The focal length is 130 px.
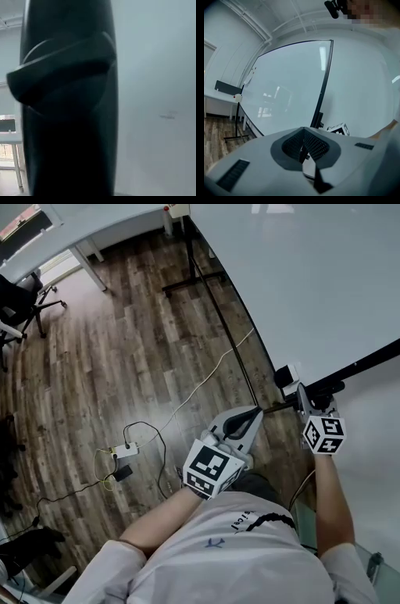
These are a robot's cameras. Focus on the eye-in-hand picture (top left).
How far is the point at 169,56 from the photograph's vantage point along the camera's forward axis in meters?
0.58

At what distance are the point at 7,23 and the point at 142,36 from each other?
234.2cm

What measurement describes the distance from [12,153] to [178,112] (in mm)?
1886

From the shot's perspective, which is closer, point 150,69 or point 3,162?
point 150,69

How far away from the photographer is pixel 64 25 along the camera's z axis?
71 mm

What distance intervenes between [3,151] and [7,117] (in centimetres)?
76.0

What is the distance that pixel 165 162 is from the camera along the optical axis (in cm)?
54.8

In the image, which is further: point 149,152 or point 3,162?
point 3,162

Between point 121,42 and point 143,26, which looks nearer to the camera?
point 143,26

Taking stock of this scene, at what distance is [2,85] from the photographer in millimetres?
2118

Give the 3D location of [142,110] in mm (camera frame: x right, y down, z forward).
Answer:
(284, 75, 817)

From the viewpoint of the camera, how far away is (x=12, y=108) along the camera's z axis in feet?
6.93

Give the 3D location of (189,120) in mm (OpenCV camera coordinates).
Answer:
(361, 67, 454)

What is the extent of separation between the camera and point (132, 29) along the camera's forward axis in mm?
904

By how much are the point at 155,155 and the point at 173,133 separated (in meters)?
0.18

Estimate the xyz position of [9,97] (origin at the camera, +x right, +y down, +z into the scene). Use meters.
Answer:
(-1.696, -0.090, 2.125)

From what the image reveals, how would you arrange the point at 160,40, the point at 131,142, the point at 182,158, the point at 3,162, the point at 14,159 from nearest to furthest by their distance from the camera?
the point at 182,158, the point at 160,40, the point at 131,142, the point at 14,159, the point at 3,162

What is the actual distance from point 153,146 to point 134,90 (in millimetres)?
419

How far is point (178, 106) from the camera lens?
525 millimetres

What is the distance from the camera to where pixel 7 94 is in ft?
6.98

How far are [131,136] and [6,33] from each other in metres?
2.83

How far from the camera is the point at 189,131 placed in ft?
1.46

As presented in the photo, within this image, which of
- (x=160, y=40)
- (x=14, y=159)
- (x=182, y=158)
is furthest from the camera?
(x=14, y=159)
